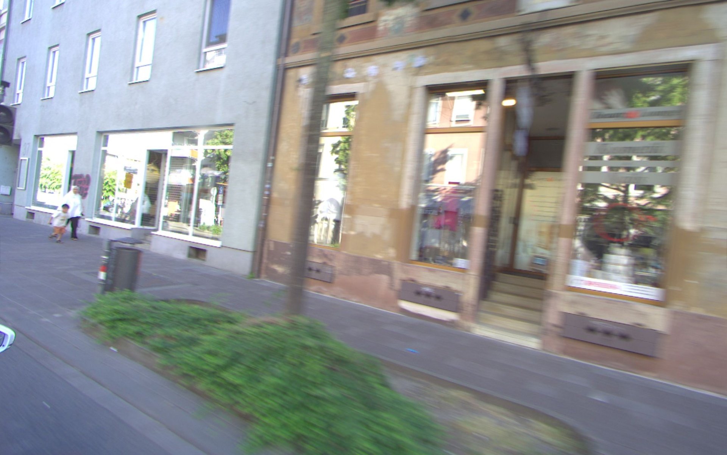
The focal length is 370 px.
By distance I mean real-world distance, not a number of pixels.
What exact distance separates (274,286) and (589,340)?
550cm

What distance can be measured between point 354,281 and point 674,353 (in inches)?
182

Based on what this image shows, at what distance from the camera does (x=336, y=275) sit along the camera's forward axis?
23.2 feet

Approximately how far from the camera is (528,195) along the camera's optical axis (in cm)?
838

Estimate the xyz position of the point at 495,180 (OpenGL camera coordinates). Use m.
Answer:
(2.11, 0.88, -6.04)

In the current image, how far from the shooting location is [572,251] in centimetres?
514

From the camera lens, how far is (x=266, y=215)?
26.4 feet

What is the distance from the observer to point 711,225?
4.41 meters

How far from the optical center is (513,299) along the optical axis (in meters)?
6.37

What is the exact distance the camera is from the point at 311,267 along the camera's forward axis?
3.64 m

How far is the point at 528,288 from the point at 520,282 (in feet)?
1.23

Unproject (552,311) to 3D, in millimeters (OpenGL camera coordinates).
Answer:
(2588, -978, -5168)

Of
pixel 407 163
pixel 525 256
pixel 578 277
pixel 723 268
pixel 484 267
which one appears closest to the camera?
pixel 723 268

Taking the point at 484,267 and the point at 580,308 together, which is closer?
the point at 580,308

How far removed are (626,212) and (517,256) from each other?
365cm

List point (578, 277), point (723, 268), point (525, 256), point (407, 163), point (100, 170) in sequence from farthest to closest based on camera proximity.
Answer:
point (100, 170)
point (525, 256)
point (407, 163)
point (578, 277)
point (723, 268)

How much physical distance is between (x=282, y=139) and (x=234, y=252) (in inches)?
105

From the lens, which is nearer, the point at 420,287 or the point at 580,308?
the point at 580,308

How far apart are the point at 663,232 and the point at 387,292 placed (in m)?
7.55

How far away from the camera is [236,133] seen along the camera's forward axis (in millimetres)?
8561

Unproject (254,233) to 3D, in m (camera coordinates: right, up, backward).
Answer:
(-2.42, 0.09, -8.15)

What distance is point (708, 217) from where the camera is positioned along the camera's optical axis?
443 cm

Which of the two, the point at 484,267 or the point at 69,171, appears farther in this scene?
the point at 69,171
